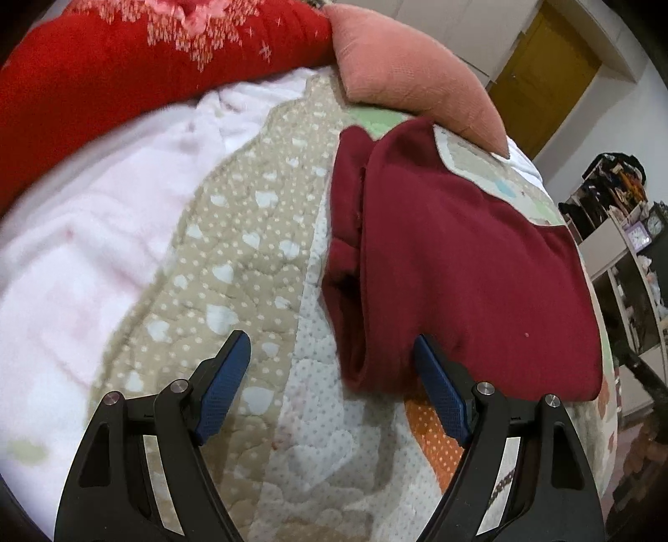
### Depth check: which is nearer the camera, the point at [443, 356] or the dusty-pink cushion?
the point at [443, 356]

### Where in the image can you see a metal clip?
not in the image

